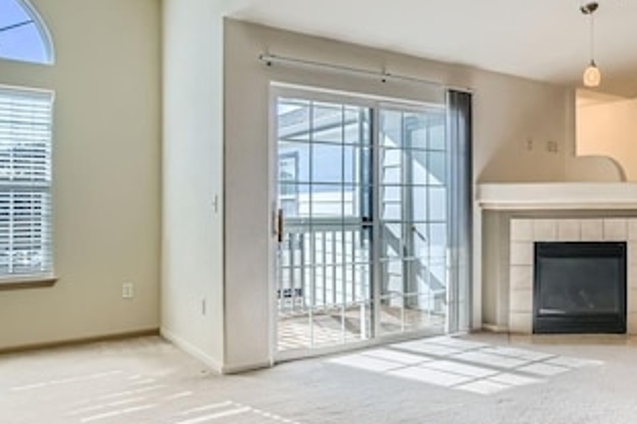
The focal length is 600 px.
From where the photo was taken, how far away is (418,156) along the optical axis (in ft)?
17.5

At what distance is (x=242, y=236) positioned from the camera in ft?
14.9

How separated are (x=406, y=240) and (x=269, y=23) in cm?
211

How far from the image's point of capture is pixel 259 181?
459 centimetres

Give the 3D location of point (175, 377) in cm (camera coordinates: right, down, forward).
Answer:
(-93, 114, 447)

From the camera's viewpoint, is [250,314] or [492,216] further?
[492,216]

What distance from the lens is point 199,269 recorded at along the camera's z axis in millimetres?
4987

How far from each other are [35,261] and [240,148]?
7.28 feet

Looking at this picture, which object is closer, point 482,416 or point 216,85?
point 482,416

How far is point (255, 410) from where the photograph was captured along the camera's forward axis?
11.9ft

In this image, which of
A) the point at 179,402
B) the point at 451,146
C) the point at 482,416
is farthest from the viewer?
the point at 451,146

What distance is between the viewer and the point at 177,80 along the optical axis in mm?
5518

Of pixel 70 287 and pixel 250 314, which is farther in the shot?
pixel 70 287

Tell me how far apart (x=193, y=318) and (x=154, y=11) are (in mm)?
2894

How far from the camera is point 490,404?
3.43 metres

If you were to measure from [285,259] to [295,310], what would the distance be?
42 cm

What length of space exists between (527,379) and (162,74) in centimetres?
422

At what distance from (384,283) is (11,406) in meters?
2.63

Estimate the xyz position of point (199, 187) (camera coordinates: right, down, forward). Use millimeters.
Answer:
(-869, -195, 4971)

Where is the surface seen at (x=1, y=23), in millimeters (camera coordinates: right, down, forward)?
(-2468, -1529, 5486)

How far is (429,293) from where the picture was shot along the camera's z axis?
5425mm

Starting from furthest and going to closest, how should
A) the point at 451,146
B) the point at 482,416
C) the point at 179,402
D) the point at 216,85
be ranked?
1. the point at 451,146
2. the point at 216,85
3. the point at 179,402
4. the point at 482,416

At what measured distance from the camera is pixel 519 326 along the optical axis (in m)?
5.27
